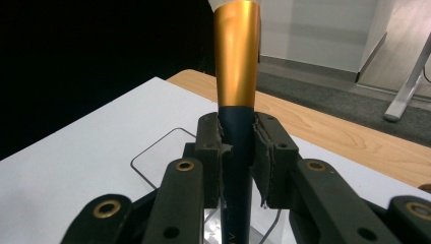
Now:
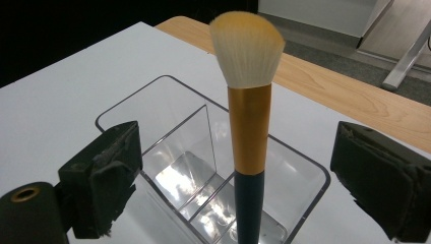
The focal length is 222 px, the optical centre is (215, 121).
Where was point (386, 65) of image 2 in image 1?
[386, 97]
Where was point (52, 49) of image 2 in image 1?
[79, 100]
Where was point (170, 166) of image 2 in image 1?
hidden
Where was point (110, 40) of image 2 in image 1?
[131, 93]
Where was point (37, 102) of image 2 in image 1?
[73, 148]
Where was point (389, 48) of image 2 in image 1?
[387, 80]
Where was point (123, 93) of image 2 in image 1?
[143, 138]
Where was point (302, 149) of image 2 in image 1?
hidden
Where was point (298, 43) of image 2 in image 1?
[299, 80]
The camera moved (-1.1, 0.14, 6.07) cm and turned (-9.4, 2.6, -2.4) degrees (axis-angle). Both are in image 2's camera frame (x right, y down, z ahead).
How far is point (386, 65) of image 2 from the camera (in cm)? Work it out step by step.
Match in image 1: (386, 97)
Lens distortion: small
With the camera's turn undone = (386, 97) rotated by (9.4, -2.6, 2.4) degrees = (377, 68)
Shift in x = 377 - 386 = -9 px, too small to triangulate
Depth by eye ~ 134.4 cm
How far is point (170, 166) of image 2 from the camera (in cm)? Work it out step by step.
Match in image 1: hidden, so can't triangulate
Depth by eye ~ 16.0 cm
